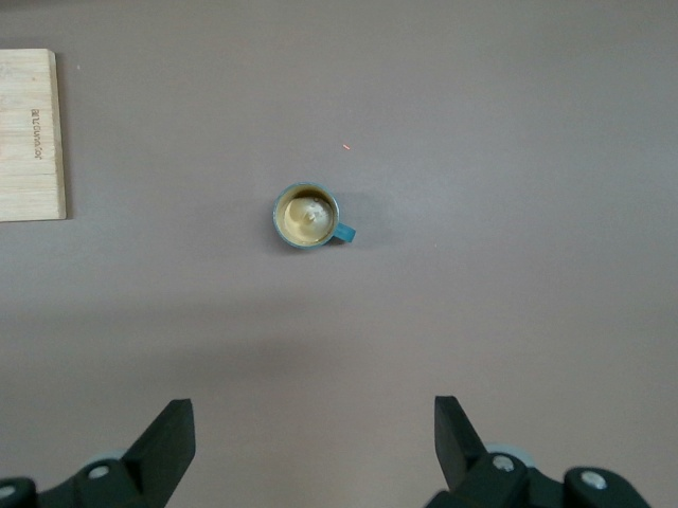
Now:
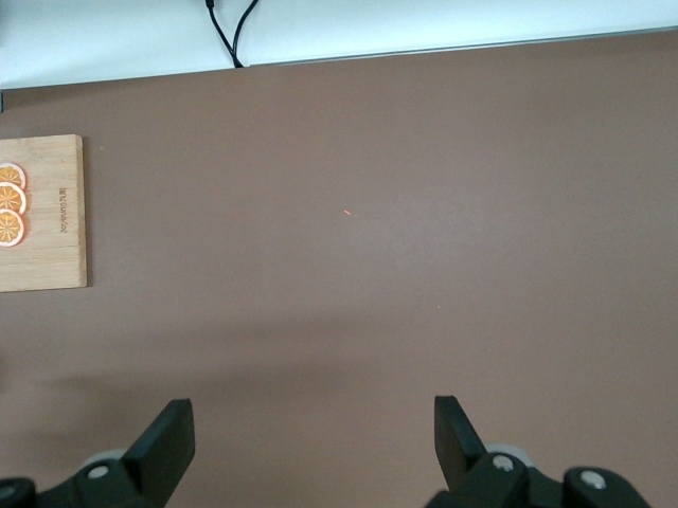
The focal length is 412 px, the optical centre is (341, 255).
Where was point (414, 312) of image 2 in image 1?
[411, 251]
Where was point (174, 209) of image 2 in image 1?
[161, 137]
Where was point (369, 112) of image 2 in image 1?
[371, 41]
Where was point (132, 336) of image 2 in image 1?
[118, 271]
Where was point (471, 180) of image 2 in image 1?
[473, 118]
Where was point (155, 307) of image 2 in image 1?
[142, 241]
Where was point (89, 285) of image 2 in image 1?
[69, 217]
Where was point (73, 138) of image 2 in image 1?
[45, 53]
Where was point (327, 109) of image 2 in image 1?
[327, 36]
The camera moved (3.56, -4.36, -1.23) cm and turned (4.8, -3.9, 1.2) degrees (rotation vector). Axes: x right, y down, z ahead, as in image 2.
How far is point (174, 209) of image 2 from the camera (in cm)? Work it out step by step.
Match in image 1: (161, 137)
Lens distortion: small
Without the rotation = (161, 137) rotated by (-4.8, 3.9, -1.2) degrees = (195, 179)
Disparity in y = 179 − 209 = -30 px
Pixels from centre = 179 − 255 = -76 px
Depth = (focal length × move down − pixels from centre × move ahead) / disparity = (412 × (-4.36) − (-76) × (-1.23)) / (-30) = (-1796.32 − 93.48) / (-30) = -1889.8 / (-30) = 63.0 cm
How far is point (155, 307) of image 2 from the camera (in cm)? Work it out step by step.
Match in image 1: (142, 241)
Lens distortion: small
Without the rotation = (142, 241) rotated by (-4.8, 3.9, -1.2) degrees = (175, 279)
Disparity in y = 279 − 307 = -28 px
Pixels from centre = 279 − 255 = 24 px
Depth = (focal length × move down − pixels from centre × move ahead) / disparity = (412 × (-4.36) − 24 × (-1.23)) / (-28) = (-1796.32 − (-29.52)) / (-28) = -1766.8 / (-28) = 63.1 cm
